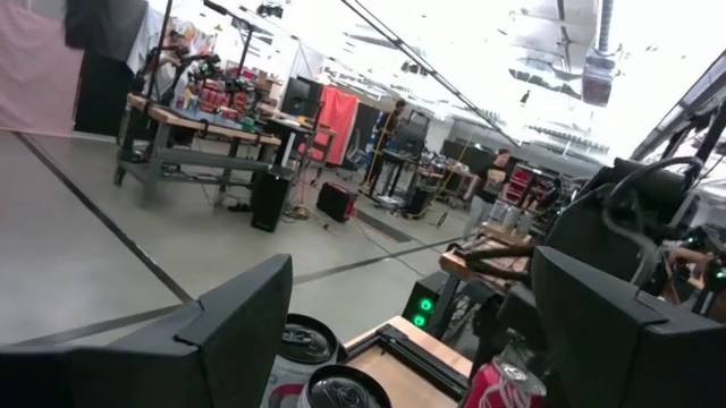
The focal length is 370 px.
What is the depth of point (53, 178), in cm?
309.8
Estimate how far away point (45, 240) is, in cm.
222.1
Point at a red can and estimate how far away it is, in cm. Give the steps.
Pixel: (505, 387)
Opposite edges: (472, 383), (541, 383)
Size in pixels = 541 − 472 = 69 px
True size ≈ 6.4 cm
Distance from the camera = focal length × true size / size in pixels = 370 × 6.4 / 69 = 34.3 cm
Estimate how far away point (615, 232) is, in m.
0.28
